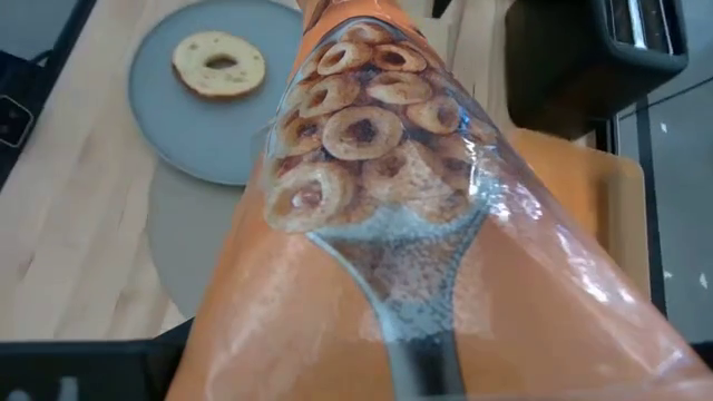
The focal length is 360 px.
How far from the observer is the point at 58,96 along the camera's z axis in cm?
41.3

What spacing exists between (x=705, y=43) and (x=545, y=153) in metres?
2.35

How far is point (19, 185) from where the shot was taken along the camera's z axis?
1.238 feet

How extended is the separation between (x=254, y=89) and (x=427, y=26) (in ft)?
0.94

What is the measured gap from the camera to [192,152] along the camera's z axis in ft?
1.36

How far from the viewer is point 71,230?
1.230 ft

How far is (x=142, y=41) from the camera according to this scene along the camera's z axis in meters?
0.44

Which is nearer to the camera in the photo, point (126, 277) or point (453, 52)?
point (126, 277)

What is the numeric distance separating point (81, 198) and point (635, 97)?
64.6cm

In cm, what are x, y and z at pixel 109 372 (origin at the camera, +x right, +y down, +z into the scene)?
(-2.4, 1.6, 3.5)

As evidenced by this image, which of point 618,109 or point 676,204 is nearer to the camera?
point 618,109

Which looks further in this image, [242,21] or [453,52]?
[453,52]

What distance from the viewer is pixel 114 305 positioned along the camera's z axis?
36.2 cm

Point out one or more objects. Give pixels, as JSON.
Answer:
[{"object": "box", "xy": [379, 224]}]

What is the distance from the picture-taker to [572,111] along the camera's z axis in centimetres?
47.1

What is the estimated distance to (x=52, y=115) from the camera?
406mm

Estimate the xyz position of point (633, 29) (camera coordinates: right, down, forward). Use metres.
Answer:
(0.313, -0.195, 0.400)

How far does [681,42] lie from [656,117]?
1.72 m
